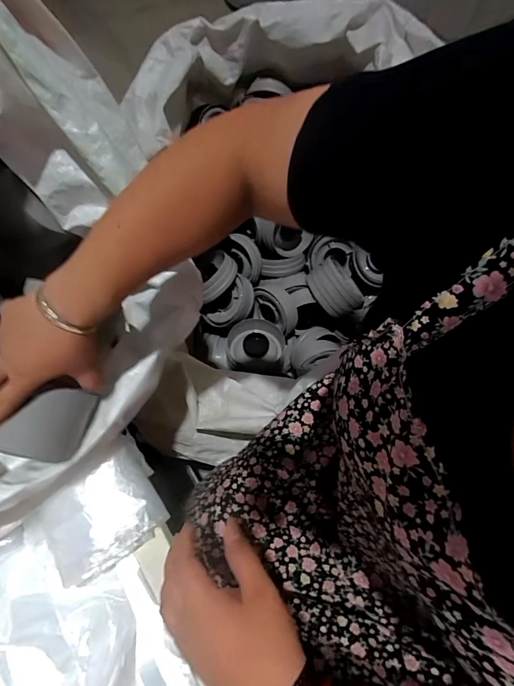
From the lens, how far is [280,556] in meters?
0.473

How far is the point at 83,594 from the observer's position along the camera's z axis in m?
0.456

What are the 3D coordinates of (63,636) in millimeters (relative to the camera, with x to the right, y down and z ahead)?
(-227, 343, 443)

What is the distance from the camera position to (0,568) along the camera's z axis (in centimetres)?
46.7

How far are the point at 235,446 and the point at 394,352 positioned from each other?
53.6cm

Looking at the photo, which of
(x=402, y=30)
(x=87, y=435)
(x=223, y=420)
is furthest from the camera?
(x=402, y=30)

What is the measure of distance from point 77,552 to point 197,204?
416 millimetres

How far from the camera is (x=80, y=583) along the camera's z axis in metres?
0.454

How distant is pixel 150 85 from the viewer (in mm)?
1011

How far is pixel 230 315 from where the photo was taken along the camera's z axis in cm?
104.7

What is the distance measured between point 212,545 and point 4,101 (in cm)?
52.2

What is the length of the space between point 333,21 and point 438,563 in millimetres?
1249

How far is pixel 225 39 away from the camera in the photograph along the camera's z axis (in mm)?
1035

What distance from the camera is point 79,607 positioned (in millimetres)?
452

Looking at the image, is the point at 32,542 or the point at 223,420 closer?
the point at 32,542

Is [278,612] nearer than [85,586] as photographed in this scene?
Yes

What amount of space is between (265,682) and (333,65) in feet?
4.479

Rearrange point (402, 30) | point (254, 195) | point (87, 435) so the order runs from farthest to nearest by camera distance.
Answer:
point (402, 30) > point (87, 435) > point (254, 195)

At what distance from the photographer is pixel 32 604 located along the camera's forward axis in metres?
0.451

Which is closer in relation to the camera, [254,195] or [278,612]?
[278,612]

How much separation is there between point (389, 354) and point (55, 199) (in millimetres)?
403

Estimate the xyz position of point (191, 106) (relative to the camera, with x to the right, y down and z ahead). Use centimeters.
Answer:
(-21.0, -76.0, 121.9)

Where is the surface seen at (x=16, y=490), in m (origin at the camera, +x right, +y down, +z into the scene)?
(-0.244, 0.150, 0.385)
